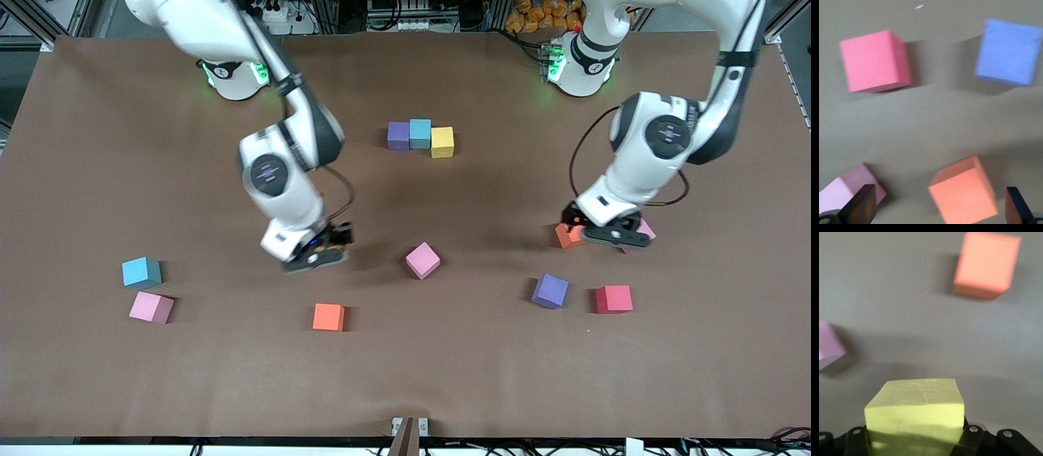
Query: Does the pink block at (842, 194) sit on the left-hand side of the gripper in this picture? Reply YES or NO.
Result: YES
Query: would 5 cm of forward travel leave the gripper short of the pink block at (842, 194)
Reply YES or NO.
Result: YES
